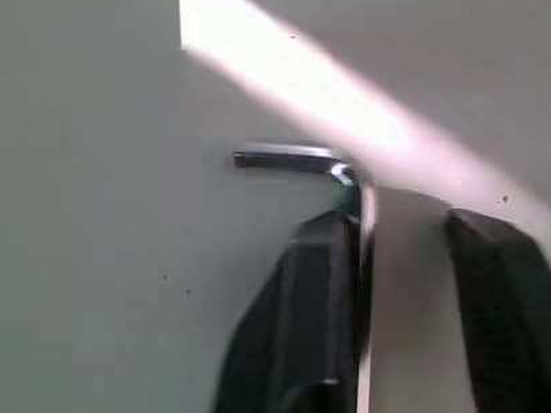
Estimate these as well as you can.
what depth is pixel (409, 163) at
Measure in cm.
10
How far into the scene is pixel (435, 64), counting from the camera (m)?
0.11
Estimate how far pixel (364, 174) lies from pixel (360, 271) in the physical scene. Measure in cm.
2
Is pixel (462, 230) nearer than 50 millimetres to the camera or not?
no
